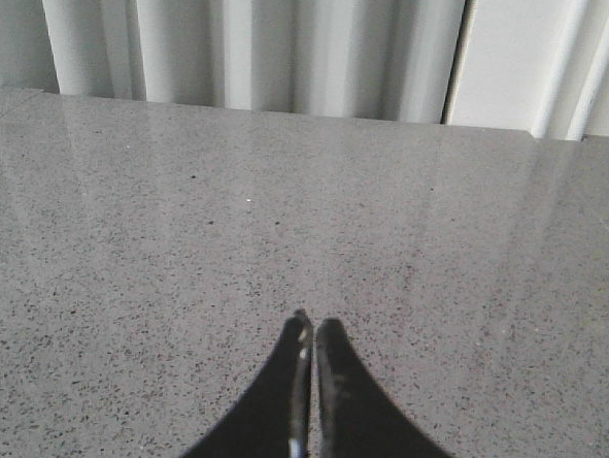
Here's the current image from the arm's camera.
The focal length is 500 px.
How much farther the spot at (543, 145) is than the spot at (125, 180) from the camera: 137 mm.
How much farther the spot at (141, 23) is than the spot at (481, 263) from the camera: 228 mm.
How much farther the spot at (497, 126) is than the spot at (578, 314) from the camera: 310 mm.
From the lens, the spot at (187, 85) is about 705 mm away.
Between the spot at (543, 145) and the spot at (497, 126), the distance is 68 mm.
